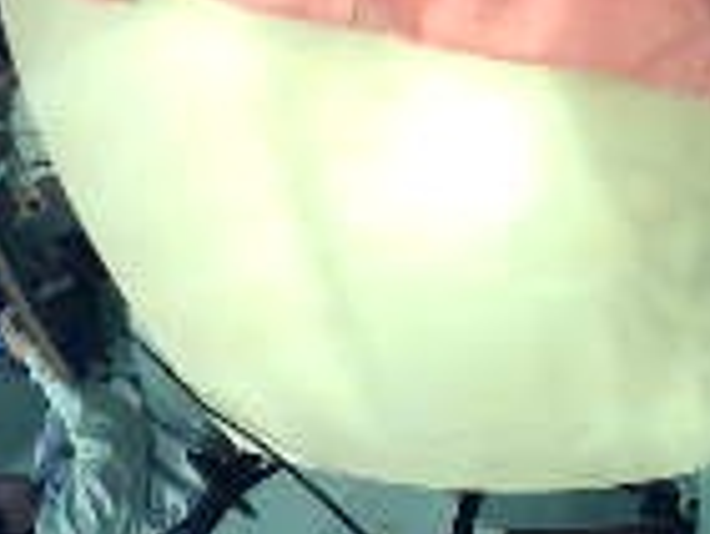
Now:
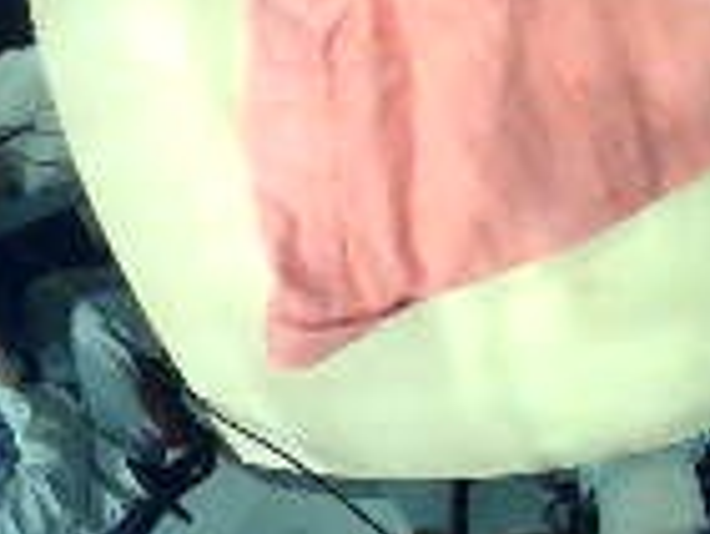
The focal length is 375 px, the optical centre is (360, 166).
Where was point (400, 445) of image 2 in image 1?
[371, 434]
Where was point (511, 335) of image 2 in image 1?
[472, 215]
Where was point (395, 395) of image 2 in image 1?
[332, 351]
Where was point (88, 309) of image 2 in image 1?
hidden
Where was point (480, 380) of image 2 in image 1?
[447, 320]
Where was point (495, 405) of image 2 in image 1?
[489, 371]
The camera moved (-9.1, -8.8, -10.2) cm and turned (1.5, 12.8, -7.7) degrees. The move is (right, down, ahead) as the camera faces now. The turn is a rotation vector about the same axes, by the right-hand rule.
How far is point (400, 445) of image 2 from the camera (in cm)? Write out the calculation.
Match in image 1: (371, 434)
Lens distortion: too large to triangulate
Depth ≈ 28.0 cm
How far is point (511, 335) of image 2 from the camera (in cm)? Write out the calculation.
Match in image 1: (472, 215)
Lens distortion: too large to triangulate
Depth ≈ 22.1 cm
